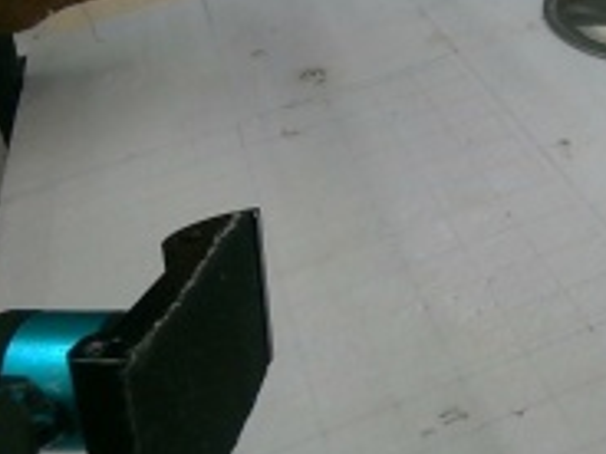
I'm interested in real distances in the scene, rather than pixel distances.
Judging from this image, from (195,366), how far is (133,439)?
1.3 centimetres

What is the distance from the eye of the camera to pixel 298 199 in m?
0.331

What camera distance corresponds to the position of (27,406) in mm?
79

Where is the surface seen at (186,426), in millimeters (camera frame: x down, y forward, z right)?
(22, 83, -12)

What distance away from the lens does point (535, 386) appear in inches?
8.74

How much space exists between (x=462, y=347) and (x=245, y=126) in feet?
0.641

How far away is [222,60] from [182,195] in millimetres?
134

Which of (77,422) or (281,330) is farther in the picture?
(281,330)

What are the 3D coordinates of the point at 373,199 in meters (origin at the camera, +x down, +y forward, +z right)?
(-0.012, 0.317, 0.032)

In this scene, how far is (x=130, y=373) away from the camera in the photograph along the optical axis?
0.239 ft

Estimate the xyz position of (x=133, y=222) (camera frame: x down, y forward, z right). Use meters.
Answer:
(-0.002, 0.351, -0.075)

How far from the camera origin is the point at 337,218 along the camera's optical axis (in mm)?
313

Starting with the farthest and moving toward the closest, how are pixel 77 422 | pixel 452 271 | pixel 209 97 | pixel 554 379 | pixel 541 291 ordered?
pixel 209 97, pixel 452 271, pixel 541 291, pixel 554 379, pixel 77 422

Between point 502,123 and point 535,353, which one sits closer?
point 535,353

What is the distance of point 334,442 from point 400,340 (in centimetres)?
4.4

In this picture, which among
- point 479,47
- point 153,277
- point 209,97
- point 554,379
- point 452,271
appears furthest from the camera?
point 209,97

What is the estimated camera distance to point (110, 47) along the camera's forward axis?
0.515m

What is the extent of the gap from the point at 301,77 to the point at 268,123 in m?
0.047

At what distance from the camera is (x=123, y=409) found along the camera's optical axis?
7.3 cm

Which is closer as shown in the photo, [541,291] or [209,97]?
[541,291]

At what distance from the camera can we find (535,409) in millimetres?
216

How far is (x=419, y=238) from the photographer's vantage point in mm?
289

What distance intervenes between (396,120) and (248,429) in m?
0.181
